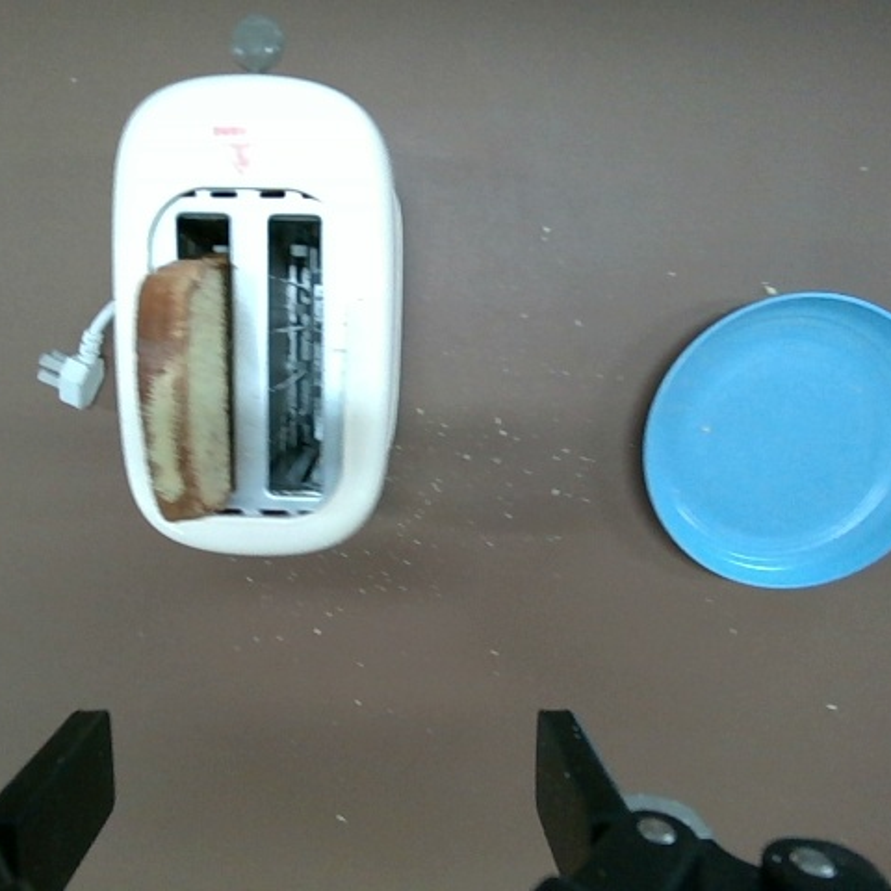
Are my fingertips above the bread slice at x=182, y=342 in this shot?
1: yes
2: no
2
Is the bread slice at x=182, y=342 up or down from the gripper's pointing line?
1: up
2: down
1
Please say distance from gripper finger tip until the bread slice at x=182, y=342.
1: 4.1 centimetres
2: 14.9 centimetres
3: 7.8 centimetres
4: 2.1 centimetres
2
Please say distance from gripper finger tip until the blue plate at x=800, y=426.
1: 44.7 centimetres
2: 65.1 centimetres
1
